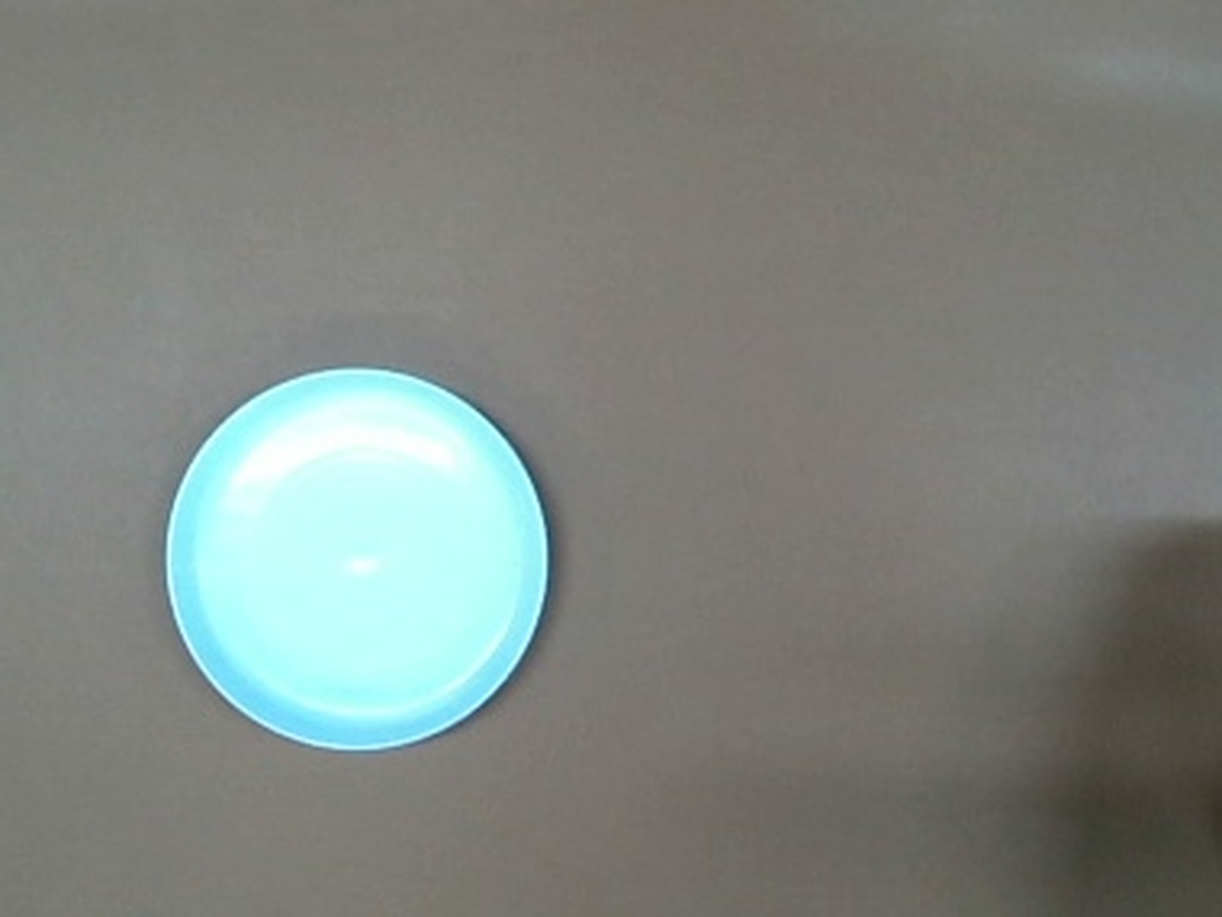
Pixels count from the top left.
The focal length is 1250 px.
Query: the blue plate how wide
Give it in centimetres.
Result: ~18.5 cm.
